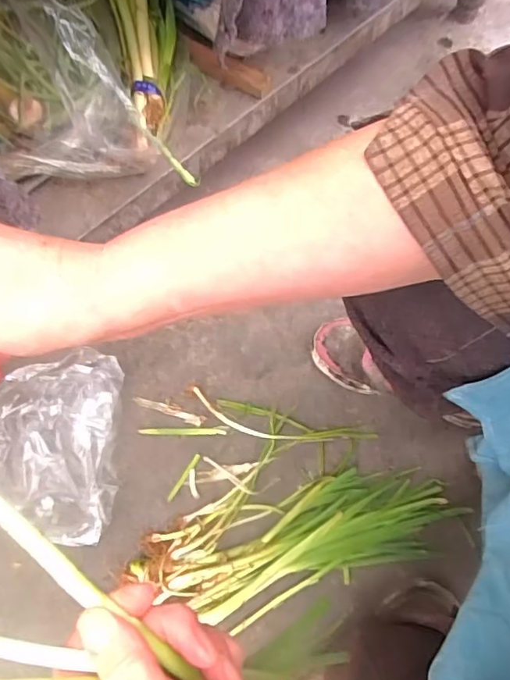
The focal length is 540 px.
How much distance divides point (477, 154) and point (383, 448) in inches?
21.48

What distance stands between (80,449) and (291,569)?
308mm

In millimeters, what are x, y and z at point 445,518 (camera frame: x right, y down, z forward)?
(240, 224, 677)

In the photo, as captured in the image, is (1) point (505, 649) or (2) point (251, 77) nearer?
(1) point (505, 649)

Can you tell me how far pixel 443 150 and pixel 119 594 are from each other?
23.4 centimetres

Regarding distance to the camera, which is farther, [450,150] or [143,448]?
[143,448]

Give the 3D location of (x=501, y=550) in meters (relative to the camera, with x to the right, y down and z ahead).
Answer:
(0.171, 0.145, 0.371)

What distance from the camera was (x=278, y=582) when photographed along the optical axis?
669 mm

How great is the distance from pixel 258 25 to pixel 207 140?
14.0 centimetres

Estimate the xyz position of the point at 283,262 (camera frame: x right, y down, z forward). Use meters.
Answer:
(0.013, -0.035, 0.247)

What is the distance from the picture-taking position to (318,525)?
0.682 meters

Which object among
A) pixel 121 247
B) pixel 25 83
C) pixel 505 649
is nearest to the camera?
pixel 121 247

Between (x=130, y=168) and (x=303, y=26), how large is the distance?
0.835 feet

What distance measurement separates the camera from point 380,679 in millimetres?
494

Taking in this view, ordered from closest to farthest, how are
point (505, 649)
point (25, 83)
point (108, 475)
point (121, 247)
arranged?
point (121, 247) → point (505, 649) → point (25, 83) → point (108, 475)

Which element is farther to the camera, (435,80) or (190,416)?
(190,416)

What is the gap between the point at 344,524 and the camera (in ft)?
2.216

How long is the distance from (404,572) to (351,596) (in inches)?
2.90

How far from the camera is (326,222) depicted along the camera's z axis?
244 millimetres

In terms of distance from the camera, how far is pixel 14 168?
1.989ft

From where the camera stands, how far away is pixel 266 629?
0.667 m

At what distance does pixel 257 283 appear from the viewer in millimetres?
249

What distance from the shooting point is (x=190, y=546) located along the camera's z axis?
2.258 ft
